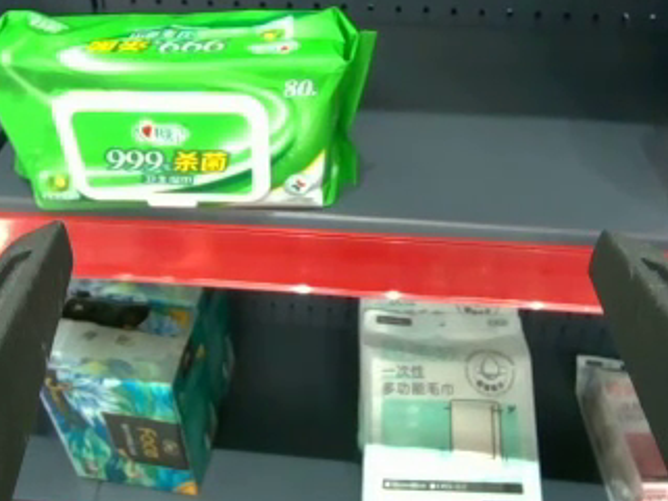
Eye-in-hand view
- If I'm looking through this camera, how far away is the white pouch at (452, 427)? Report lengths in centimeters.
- ~67.5 centimeters
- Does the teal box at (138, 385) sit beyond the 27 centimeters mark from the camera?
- yes
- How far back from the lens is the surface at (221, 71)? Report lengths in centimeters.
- ~34.4 centimeters
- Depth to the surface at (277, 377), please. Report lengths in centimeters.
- ~80.4 centimeters
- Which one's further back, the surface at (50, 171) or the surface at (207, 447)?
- the surface at (207, 447)
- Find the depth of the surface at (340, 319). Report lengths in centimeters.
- ~85.7 centimeters
